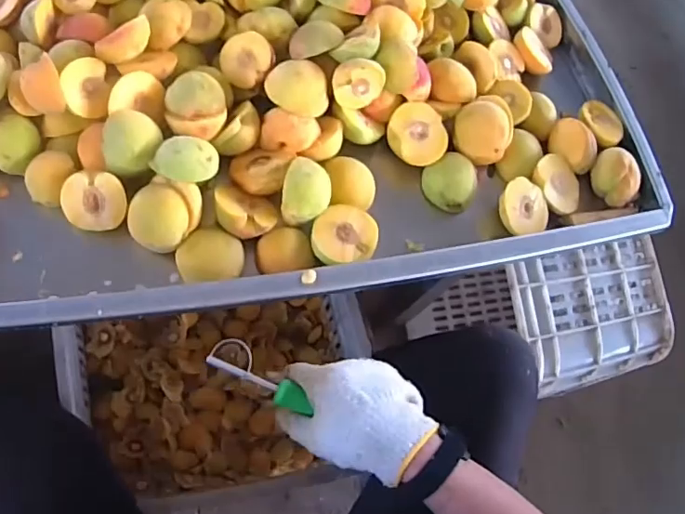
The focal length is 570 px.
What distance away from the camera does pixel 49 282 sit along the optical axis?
489 mm

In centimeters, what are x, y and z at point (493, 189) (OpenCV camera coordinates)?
(18.0, -7.4, 65.0)

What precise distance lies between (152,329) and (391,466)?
0.41 m

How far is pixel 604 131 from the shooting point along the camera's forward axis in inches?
26.21

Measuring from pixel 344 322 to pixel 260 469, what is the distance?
20.3cm

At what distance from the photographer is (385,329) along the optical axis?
1004 millimetres

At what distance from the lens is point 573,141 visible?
650 millimetres

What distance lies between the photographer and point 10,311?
41.8 cm

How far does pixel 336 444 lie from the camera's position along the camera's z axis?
0.43 metres

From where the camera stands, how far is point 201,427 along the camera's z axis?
641 millimetres

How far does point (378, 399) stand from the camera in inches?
17.19

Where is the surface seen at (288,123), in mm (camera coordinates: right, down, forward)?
(-50, -130, 549)

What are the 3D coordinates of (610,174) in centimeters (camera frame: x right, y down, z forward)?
(33.8, -8.8, 64.1)

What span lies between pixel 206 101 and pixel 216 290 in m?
0.18

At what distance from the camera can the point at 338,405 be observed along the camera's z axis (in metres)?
0.43
